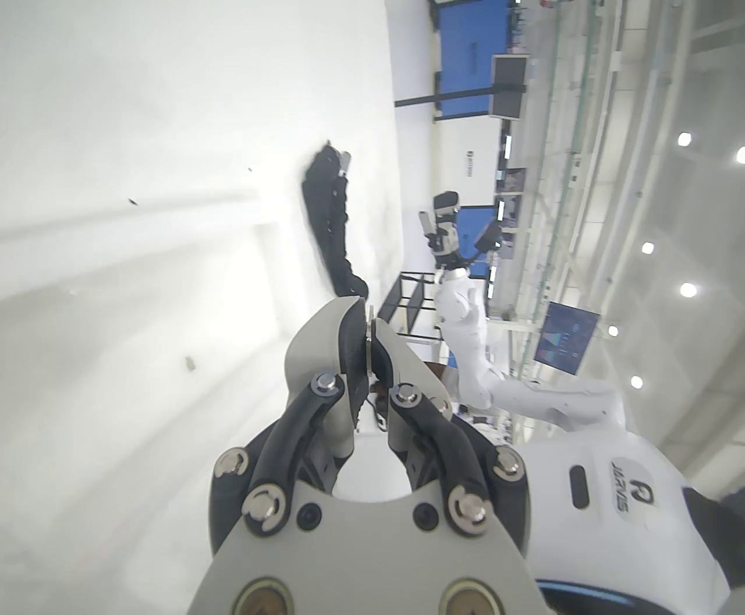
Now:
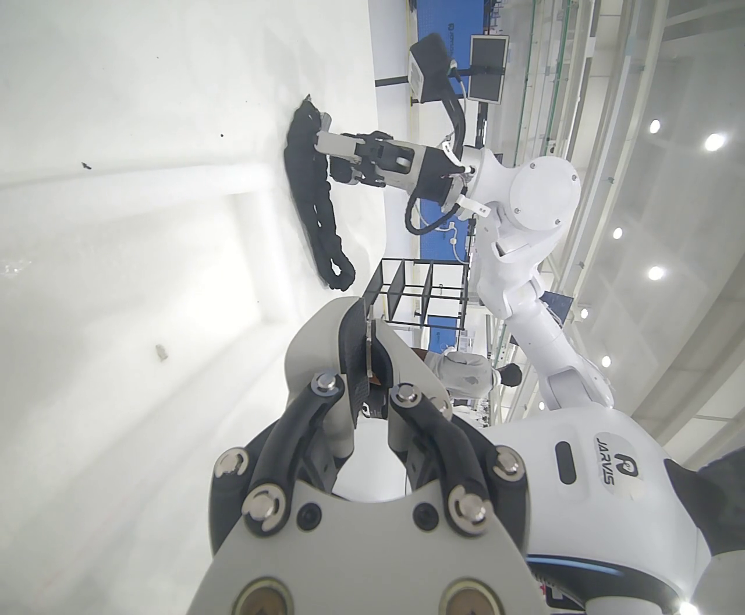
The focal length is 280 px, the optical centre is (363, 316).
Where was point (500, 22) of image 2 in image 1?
[523, 39]
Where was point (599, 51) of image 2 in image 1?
[625, 65]
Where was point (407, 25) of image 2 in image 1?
[430, 46]
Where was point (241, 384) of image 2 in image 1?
[258, 394]
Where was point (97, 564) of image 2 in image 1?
[121, 554]
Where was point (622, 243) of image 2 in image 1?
[652, 258]
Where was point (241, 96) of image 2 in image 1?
[267, 134]
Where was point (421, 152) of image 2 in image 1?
moved
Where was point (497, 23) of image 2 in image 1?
[520, 40]
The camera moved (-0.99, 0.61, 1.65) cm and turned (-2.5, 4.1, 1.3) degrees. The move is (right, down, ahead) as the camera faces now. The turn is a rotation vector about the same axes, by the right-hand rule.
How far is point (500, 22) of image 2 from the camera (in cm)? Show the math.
Match in image 1: (523, 39)
Lens distortion: too large to triangulate
Depth by eye ≈ 380.6 cm
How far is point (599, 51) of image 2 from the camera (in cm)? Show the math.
Match in image 1: (625, 65)
Lens distortion: too large to triangulate
Depth by eye ≈ 357.8 cm
